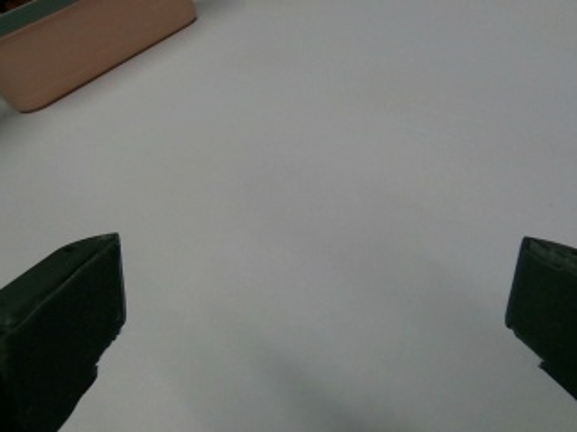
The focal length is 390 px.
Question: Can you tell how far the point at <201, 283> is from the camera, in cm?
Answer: 20.4 centimeters.

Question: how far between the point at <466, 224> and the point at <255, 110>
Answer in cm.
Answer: 18.5 centimeters.

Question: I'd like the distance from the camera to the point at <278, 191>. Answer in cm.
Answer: 23.9 centimeters.

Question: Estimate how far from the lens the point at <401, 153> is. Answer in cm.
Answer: 23.7 centimeters.

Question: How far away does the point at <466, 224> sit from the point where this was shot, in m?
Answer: 0.192 meters.

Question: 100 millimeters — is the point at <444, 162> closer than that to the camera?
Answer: Nope.

